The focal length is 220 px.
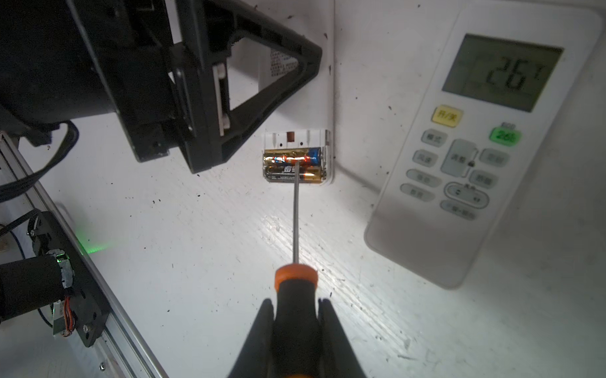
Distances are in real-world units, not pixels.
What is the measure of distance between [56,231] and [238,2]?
42.8cm

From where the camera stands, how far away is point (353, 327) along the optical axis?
15.8cm

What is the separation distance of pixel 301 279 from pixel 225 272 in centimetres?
13.7

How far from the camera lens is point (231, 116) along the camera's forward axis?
11.0 cm

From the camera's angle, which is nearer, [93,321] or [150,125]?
[150,125]

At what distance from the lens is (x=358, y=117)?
0.147 metres

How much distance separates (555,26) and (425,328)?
155 millimetres

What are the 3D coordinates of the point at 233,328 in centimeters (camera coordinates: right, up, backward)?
(-6.2, -11.7, -20.1)

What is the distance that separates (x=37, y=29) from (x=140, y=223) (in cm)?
21.4

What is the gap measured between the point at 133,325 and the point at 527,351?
35.7 centimetres

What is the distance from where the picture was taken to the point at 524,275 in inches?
4.71

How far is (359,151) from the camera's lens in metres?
0.148

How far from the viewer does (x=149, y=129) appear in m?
0.092

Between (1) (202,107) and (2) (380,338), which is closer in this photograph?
(1) (202,107)

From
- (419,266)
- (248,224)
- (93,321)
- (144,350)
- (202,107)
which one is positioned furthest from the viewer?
(93,321)

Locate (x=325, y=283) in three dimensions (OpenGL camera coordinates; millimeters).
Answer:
(16, -64, -164)

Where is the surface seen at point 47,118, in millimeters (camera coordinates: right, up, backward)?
(-107, 28, -89)

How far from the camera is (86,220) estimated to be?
0.297 m

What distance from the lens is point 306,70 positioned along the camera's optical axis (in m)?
0.123

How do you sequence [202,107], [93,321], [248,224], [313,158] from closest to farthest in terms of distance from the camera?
[202,107] < [313,158] < [248,224] < [93,321]

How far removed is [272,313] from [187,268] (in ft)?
0.587

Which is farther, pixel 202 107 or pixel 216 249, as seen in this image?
pixel 216 249

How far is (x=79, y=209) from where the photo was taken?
0.304 meters
